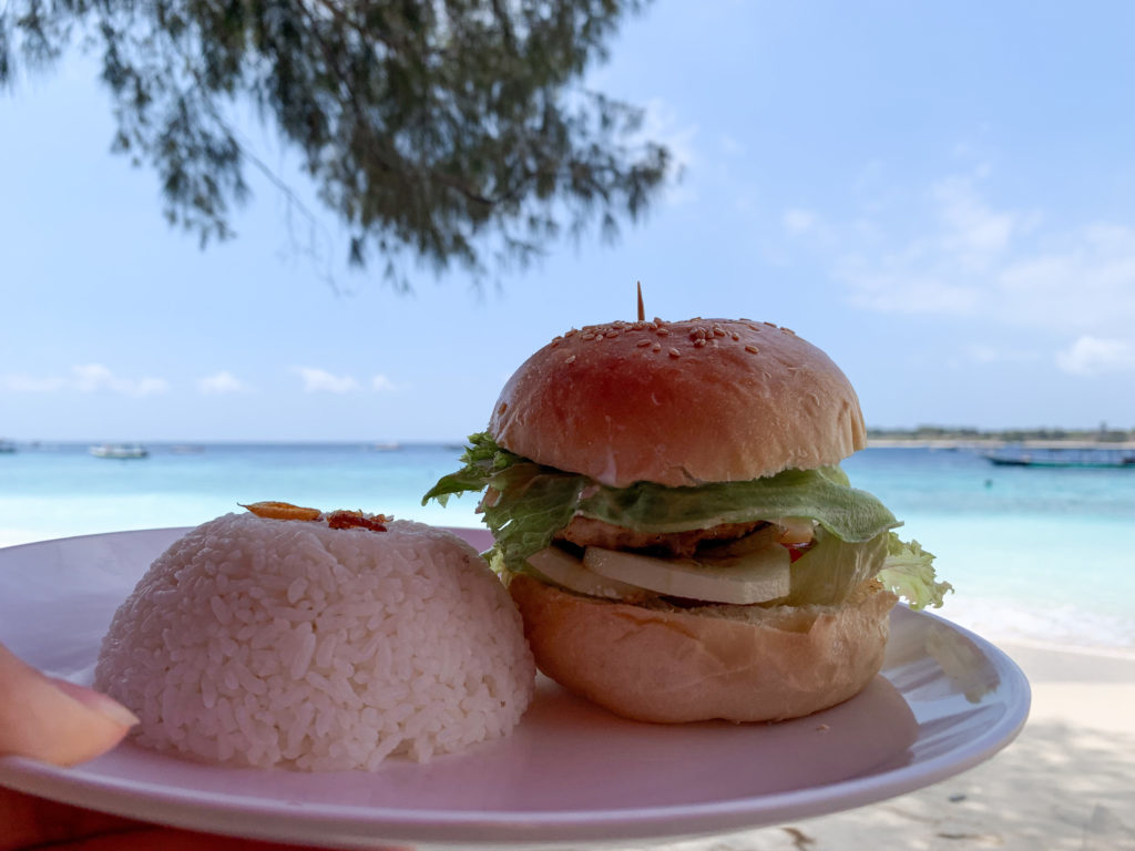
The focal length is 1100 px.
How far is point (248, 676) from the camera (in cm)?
26.2
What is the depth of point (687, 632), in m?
0.282
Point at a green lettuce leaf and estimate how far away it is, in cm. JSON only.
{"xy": [704, 505], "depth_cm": 28.1}
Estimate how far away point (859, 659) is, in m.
0.295
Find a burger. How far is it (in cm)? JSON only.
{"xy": [691, 523], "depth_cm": 27.9}
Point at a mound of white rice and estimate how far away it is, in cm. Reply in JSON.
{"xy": [317, 647], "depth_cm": 26.6}
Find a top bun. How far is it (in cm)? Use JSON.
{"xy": [678, 405], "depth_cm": 28.3}
